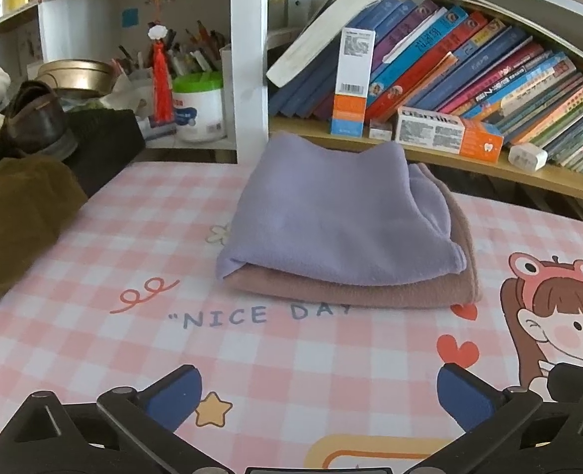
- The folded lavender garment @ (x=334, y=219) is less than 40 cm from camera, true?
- Yes
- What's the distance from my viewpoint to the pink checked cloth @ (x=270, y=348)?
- Approximately 24.5 cm.
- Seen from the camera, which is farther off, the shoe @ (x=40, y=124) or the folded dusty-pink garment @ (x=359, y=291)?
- Probably the shoe.
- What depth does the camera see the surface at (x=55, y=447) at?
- The depth is 5.8 cm.
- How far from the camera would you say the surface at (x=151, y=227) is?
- About 36.7 cm from the camera.
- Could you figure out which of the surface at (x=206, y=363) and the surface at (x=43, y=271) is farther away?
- That would be the surface at (x=43, y=271).
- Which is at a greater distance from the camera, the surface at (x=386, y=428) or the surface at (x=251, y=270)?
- It's the surface at (x=251, y=270).
